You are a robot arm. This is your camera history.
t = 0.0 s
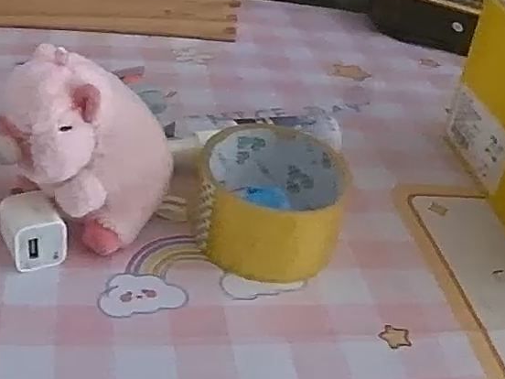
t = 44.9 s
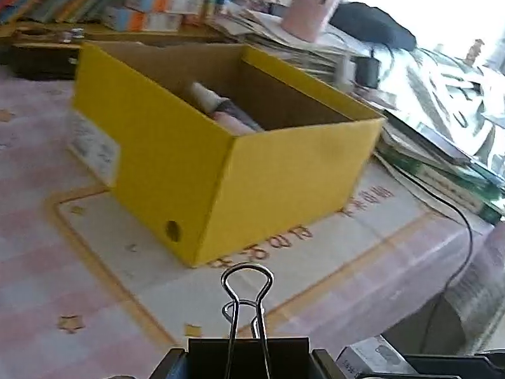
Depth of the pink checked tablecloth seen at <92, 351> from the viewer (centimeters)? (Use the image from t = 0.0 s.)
29.5
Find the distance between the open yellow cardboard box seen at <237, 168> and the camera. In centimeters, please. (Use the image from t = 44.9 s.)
33.7
